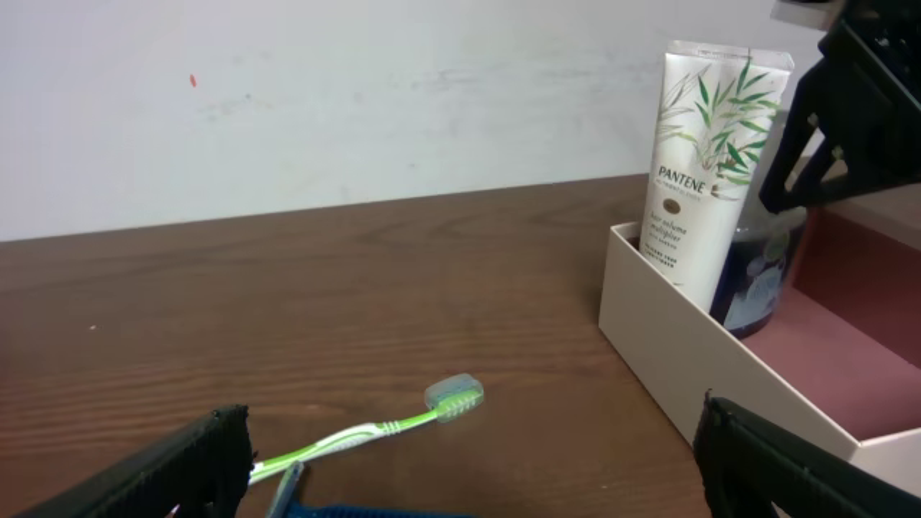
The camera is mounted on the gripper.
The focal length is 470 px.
* **the Pantene tube at pixel (724, 81) distance along gripper axis (m):** 0.185
* **the box at pixel (813, 374) left or right of hand:** right
* **wrist-cam TCP alignment to the Pantene tube at pixel (724, 81) (m):** 0.134 to the right, then 0.050 up
* **lateral gap from the gripper to the toothbrush at pixel (455, 394) (m):** 0.006 to the left
